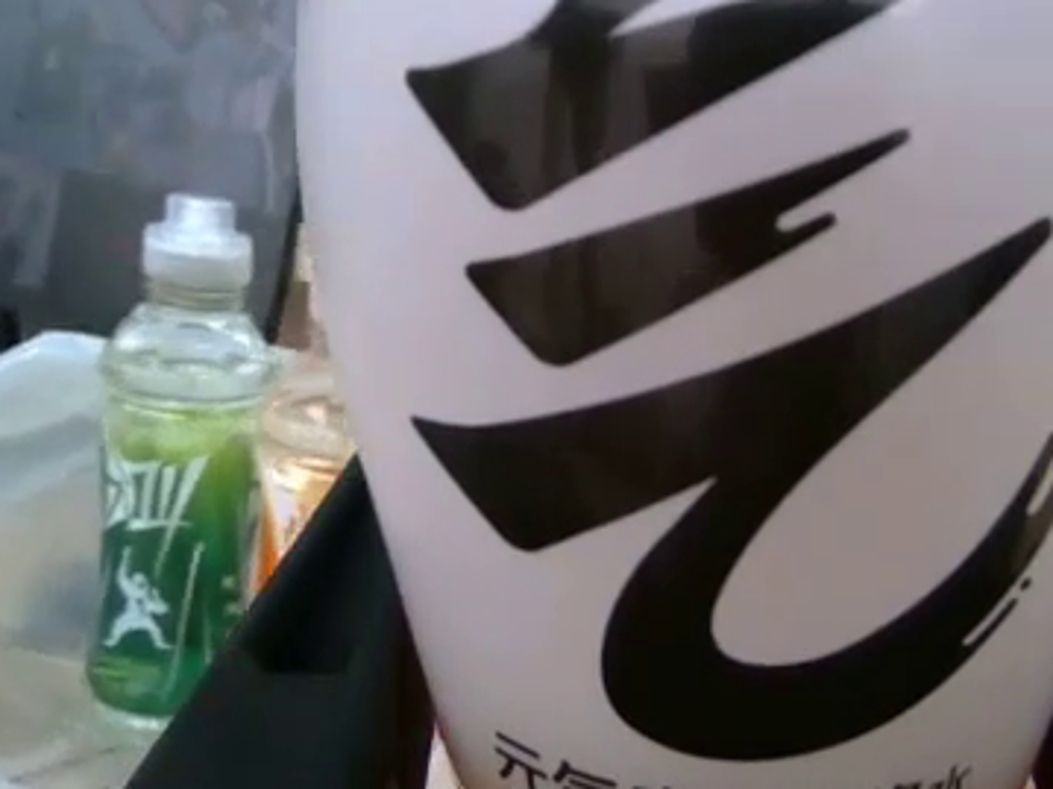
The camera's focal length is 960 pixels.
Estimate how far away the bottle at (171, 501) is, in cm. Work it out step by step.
Physical span ≈ 22.3 cm
Edges: (147, 721), (206, 199)
Span in pixels = √((206 − 147)² + (721 − 199)²) = 525 px
Distance = focal length × physical span / span in pixels = 960 × 22.3 / 525 = 40.8 cm
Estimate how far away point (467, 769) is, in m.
0.089
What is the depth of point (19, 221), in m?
0.688
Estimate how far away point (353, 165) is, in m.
0.062
